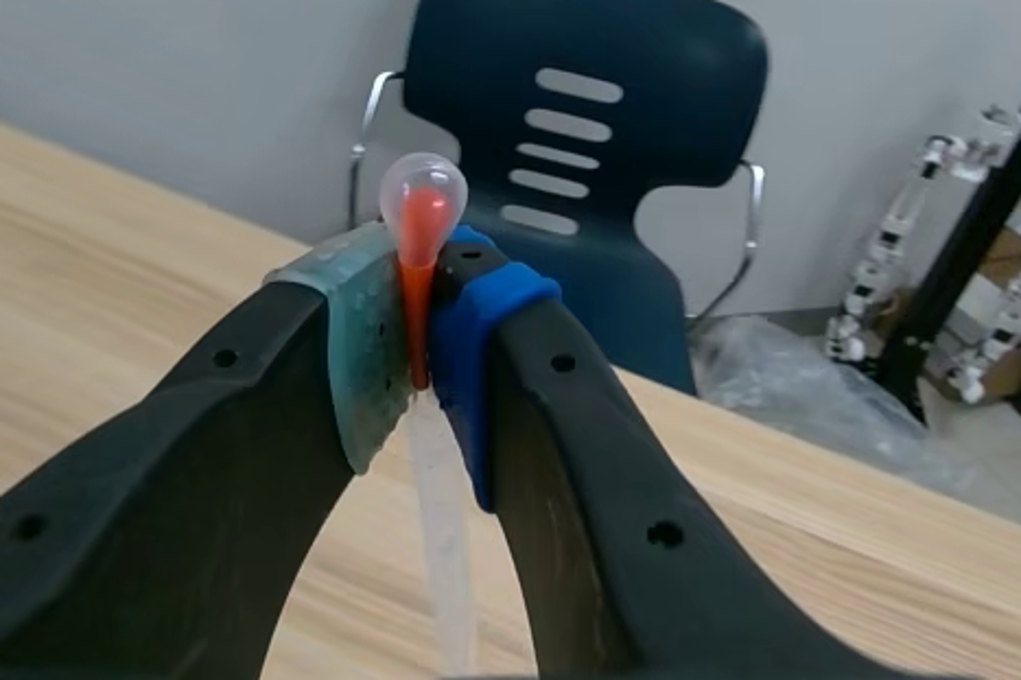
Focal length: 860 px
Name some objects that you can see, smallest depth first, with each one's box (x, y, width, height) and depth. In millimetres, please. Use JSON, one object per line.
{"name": "clear plastic bag", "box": [695, 317, 293, 188], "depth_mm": 1674}
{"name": "cardboard box", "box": [870, 286, 44, 53], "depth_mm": 1827}
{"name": "cardboard box", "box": [942, 273, 62, 72], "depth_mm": 1850}

